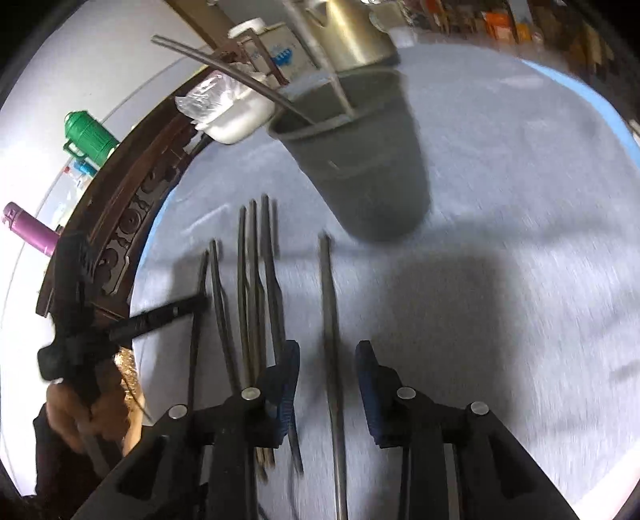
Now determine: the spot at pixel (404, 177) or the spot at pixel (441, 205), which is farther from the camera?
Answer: The spot at pixel (441, 205).
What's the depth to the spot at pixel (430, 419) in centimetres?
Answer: About 6.4 centimetres.
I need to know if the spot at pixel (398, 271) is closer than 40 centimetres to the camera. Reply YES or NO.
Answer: YES.
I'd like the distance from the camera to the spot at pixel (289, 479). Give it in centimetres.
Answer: About 13.0 centimetres.
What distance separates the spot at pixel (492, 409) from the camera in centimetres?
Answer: About 10.0 centimetres.
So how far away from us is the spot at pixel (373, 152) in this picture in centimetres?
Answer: About 10.5 centimetres.
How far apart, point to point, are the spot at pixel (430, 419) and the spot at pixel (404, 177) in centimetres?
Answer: About 11.9 centimetres.
